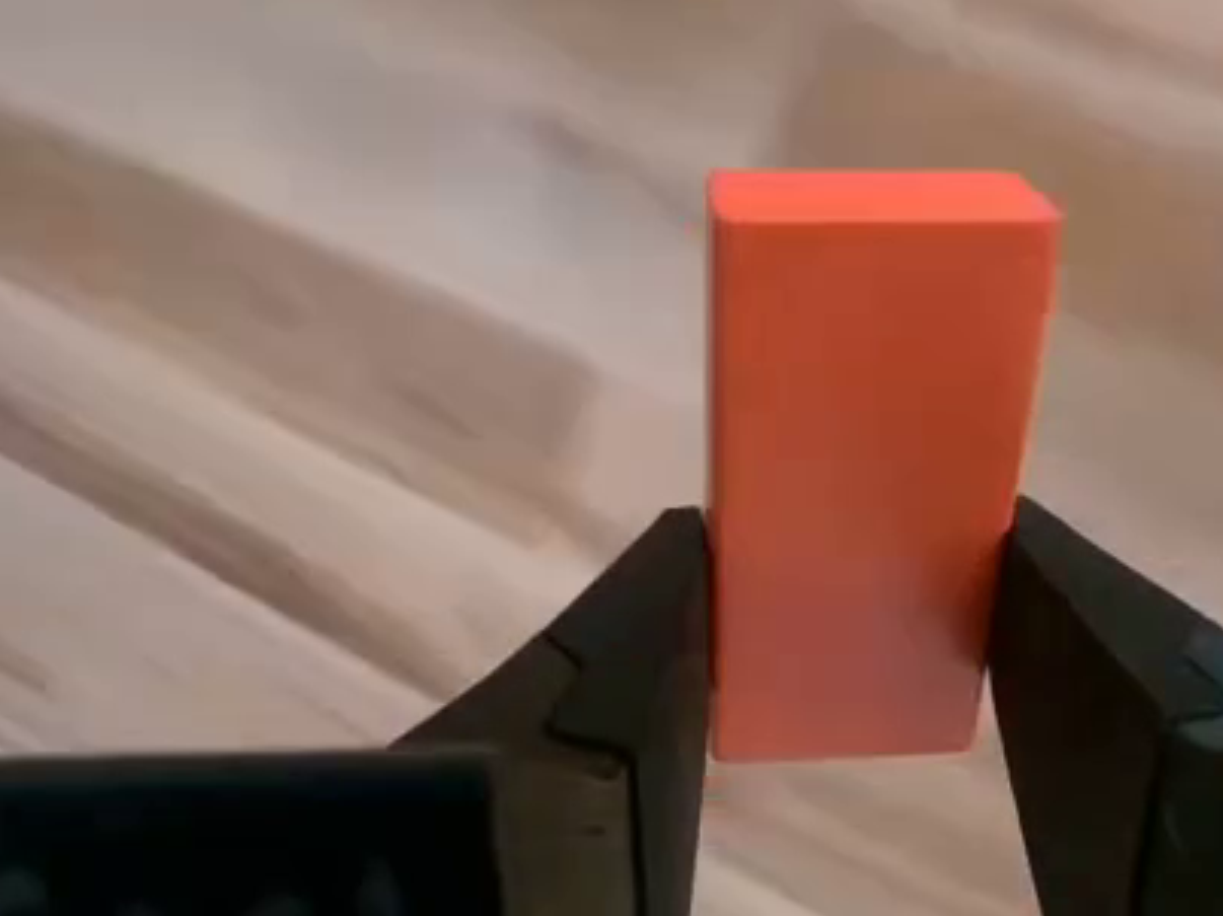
From this photo, how wide is the red-orange bar (m)? Roughly is fine.
Approximately 0.03 m.
the depth at the red-orange bar (m)? Roughly is fine.
Approximately 0.08 m.
Measure longest side of the red-orange bar. Report lengths in m. Roughly is fine.
Approximately 0.06 m.
